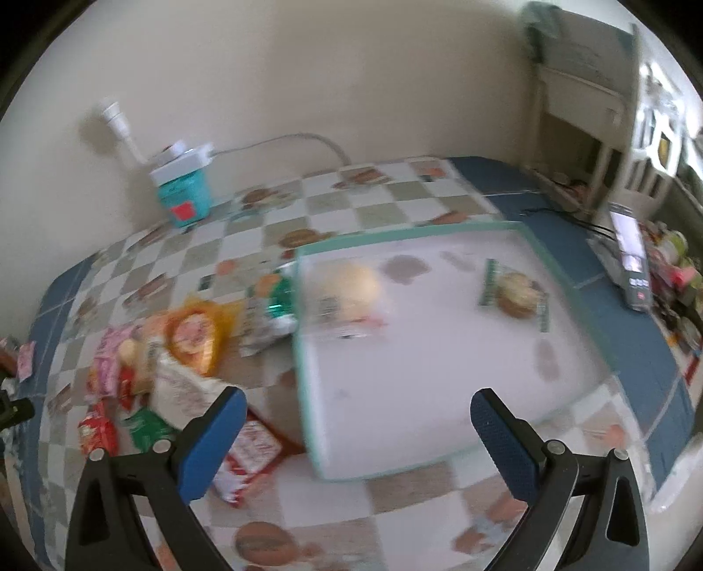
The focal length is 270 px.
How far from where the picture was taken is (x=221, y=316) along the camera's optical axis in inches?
9.33

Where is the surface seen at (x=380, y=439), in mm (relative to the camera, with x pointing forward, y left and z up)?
(190, -18, -99)

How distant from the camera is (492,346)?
0.754 feet

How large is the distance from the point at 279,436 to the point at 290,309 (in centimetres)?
10.6

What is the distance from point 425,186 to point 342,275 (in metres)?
0.284

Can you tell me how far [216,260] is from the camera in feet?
1.086

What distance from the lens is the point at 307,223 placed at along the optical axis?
1.195ft

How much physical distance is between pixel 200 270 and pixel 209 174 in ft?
0.756

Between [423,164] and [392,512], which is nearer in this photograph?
[392,512]

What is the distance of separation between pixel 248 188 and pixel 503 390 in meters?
0.521

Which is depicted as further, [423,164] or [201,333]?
[423,164]

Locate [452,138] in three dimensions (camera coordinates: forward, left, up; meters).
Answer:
(0.470, -0.207, 0.371)

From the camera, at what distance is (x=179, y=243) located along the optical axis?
0.370 m

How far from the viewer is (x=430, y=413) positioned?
199 millimetres

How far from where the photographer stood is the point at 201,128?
33.3cm

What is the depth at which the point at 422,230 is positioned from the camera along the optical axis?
298mm

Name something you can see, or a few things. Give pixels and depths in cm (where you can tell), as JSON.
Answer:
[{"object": "red-and-white packet", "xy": [250, 453], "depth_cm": 16.6}, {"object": "green-ended wrapper", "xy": [516, 294], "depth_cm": 23.8}, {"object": "white tray", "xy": [439, 395], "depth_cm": 20.7}, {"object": "phone", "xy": [630, 262]}]
